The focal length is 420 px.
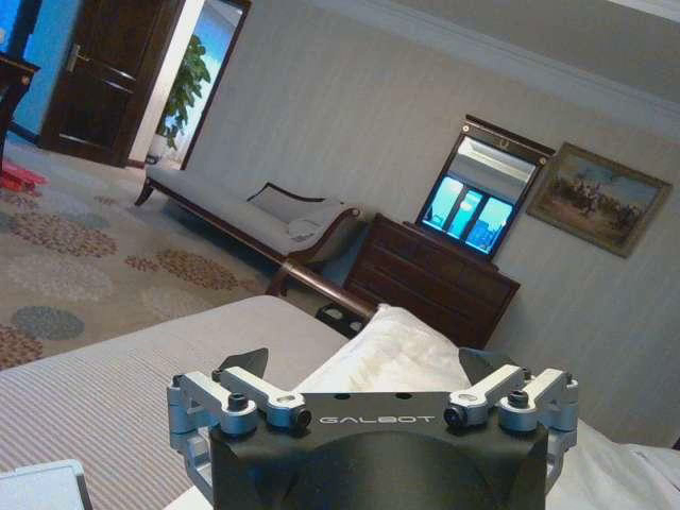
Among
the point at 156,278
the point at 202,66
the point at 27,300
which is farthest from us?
the point at 202,66

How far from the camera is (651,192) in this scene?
9.998 ft

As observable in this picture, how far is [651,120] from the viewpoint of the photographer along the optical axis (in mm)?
3025

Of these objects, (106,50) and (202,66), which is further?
(202,66)

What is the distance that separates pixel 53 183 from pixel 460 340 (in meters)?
3.26

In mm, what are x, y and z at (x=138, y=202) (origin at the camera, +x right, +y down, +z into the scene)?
(-1723, -491, 3545)

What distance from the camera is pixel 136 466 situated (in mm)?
698

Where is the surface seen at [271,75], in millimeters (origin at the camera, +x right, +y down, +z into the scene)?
(-650, -1716, 3884)

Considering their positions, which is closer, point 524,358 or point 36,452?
point 36,452

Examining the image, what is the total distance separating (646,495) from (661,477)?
29.9 cm

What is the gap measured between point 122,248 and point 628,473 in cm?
272.2

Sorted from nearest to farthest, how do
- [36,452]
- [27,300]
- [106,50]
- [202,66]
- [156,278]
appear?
[36,452] < [27,300] < [156,278] < [106,50] < [202,66]

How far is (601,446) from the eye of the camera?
51.98 inches

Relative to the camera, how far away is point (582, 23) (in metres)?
2.56

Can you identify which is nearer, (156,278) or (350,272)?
(156,278)

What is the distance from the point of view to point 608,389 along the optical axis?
3.20 metres

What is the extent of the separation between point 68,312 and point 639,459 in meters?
2.28

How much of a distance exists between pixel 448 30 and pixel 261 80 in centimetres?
171.5

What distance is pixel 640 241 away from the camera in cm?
308.9

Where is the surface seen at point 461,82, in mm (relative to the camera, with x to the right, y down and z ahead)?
(981, -1450, 3397)

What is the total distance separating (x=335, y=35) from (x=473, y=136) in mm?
1529

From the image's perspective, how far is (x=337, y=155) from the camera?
12.279 feet

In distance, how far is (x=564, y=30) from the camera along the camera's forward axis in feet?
8.91
